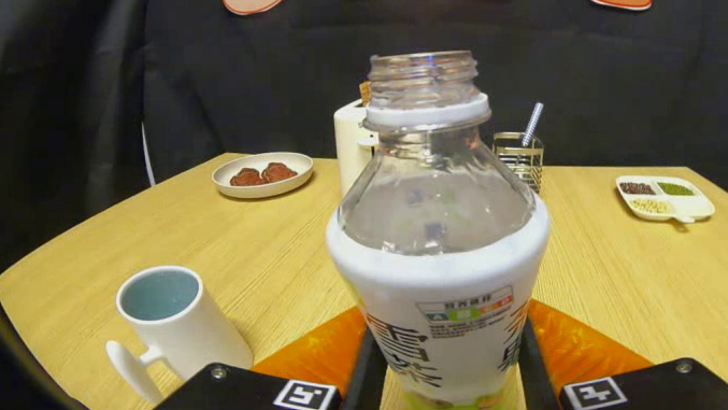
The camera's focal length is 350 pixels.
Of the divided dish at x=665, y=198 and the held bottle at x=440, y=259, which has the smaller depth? The held bottle is nearer the lens.
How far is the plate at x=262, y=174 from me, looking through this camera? I'd say 0.594 m.
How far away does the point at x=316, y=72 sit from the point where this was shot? It's 0.683 m away.
